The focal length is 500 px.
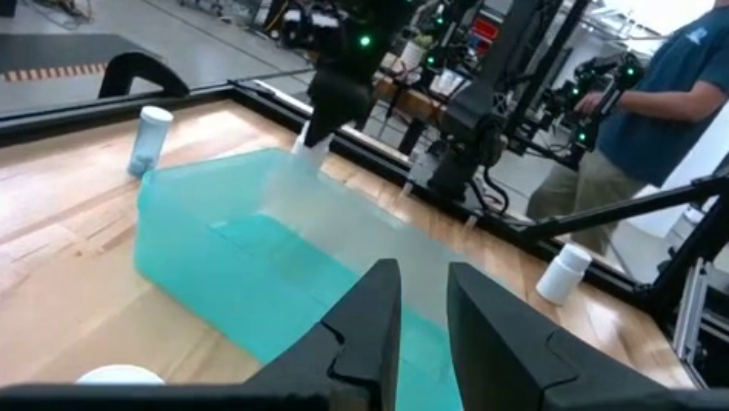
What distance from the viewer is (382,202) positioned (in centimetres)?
67.9

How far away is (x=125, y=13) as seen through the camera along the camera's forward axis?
3672 mm

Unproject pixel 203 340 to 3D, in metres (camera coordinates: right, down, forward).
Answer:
(-0.103, 0.086, 0.322)

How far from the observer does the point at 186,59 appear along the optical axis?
328.0 cm

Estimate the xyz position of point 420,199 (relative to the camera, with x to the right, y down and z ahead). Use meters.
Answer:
(0.085, -0.010, 0.752)

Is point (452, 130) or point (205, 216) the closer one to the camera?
point (205, 216)

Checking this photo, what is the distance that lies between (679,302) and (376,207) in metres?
0.53

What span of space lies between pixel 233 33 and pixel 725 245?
430.5 centimetres

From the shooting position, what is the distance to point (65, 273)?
0.32 metres

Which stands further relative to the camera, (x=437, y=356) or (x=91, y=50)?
(x=91, y=50)

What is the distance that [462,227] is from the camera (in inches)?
28.63

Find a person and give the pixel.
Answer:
(671, 74)

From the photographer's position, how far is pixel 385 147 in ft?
2.85

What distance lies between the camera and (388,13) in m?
0.49

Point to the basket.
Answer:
[271,259]

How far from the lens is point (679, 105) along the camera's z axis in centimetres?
149.5

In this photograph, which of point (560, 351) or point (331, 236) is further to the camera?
point (331, 236)

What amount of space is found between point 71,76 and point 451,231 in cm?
263.8

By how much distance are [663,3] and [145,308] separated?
180.49 inches
